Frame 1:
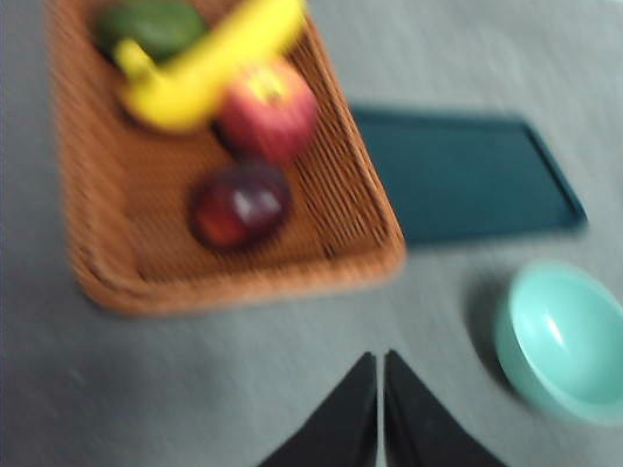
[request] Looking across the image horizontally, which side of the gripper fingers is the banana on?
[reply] left
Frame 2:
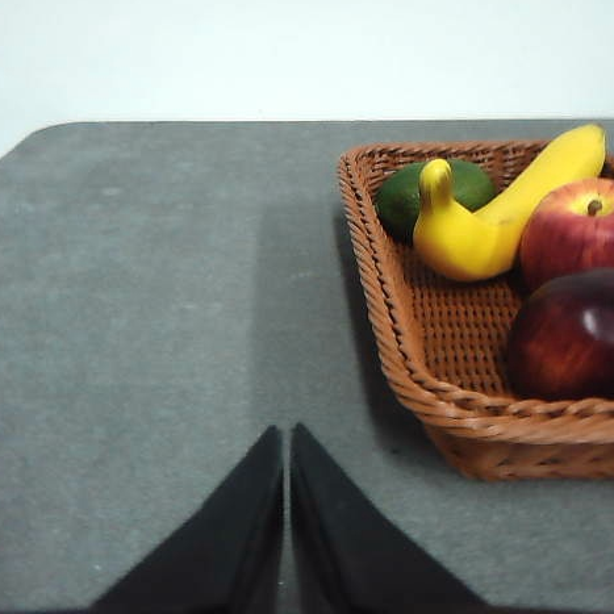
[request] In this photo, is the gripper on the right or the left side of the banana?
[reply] left
